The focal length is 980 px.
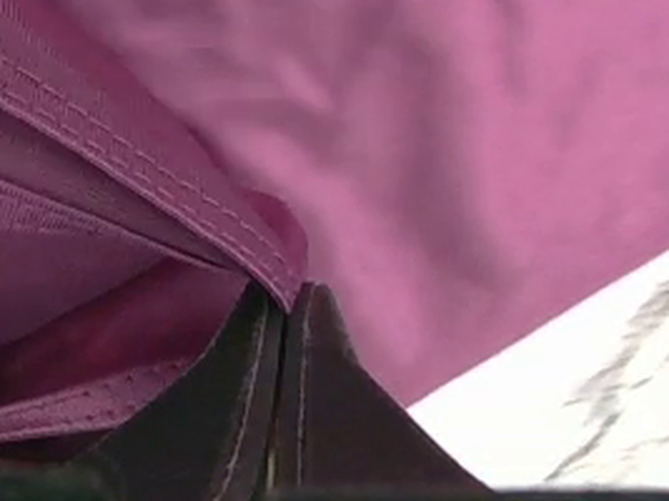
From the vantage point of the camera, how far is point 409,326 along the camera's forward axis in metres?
0.26

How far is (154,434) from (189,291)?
0.13 metres

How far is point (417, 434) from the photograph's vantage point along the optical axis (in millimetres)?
89

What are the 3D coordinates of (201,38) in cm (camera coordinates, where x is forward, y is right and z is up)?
(20.9, -2.9, 4.6)

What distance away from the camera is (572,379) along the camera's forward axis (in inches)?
11.71

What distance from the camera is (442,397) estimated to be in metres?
0.28

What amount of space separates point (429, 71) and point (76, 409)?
109 mm

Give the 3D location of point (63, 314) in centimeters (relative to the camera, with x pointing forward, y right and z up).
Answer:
(22.5, -6.2, -1.4)

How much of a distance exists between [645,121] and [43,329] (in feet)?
0.52

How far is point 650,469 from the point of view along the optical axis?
33.0cm

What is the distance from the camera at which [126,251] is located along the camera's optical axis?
219mm

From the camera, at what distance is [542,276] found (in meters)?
0.27

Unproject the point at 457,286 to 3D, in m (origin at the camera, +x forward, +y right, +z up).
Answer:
(0.262, 0.033, -0.009)

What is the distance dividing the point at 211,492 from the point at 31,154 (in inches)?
5.09

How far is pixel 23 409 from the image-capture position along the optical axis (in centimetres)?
21.1

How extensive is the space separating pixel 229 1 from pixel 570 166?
101 mm

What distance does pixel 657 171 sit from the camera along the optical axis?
263 mm
